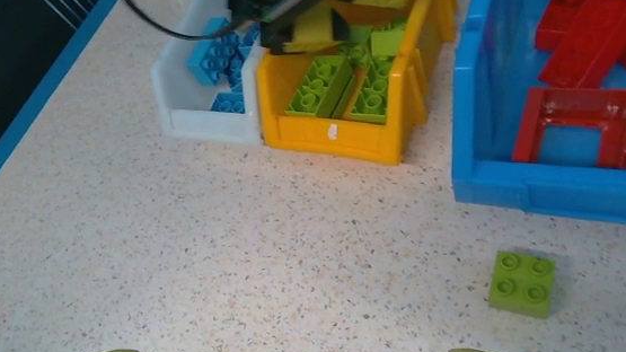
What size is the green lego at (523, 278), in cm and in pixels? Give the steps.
Physical size ≈ 3.3 cm
Edges: (517, 312), (527, 257)
Size in pixels = √((527 - 517)² + (312 - 257)²) = 56 px
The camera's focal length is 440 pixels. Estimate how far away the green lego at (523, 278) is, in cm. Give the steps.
Depth = focal length × physical size / size in pixels = 440 × 3.3 / 56 = 25.9 cm
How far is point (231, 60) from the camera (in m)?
0.459
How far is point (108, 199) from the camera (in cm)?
47.8
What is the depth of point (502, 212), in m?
0.300
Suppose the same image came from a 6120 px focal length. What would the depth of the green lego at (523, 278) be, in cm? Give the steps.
Depth = focal length × physical size / size in pixels = 6120 × 3.3 / 56 = 360.6 cm
